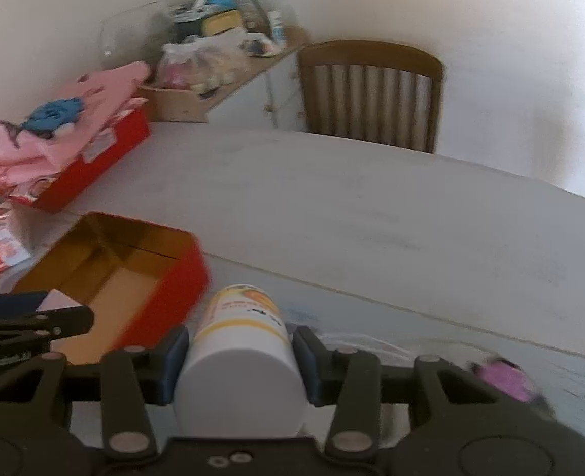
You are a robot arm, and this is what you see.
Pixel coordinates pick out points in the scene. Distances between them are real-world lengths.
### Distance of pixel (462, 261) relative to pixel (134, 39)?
85 cm.

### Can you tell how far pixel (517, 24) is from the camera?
81 cm.

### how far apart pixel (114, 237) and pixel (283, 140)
33 cm.

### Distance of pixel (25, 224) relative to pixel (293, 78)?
85 cm.

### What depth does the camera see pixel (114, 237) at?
45 cm.

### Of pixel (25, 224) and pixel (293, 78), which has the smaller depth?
Pixel (25, 224).

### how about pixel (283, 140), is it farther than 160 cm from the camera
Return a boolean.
False

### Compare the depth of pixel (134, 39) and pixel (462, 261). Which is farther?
Pixel (134, 39).

